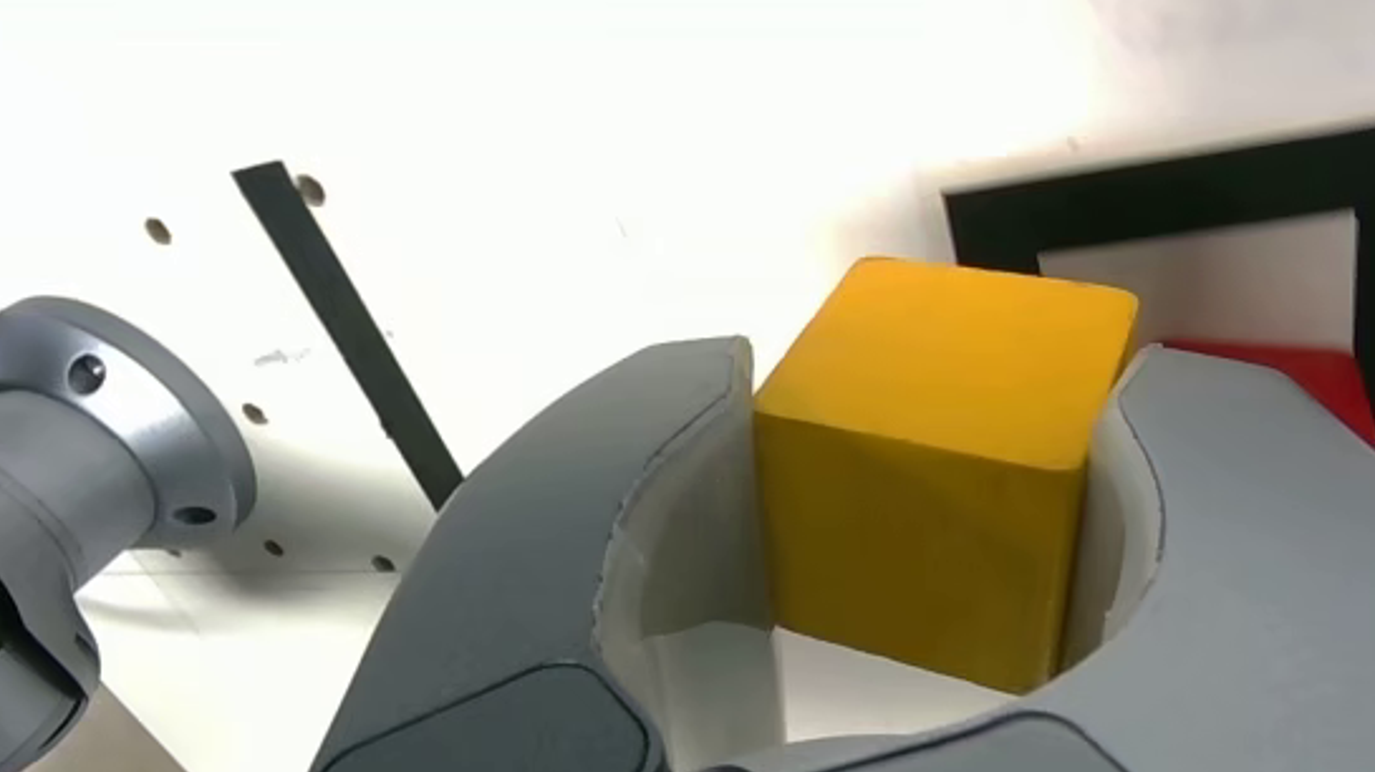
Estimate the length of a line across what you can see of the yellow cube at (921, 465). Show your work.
Physical size ≈ 5.0 cm
Edges: (880, 654), (965, 267)
Size in pixels = √((965 − 880)² + (654 − 267)²) = 396 px
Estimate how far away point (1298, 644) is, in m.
0.065
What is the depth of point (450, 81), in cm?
23.4
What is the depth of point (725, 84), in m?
0.215
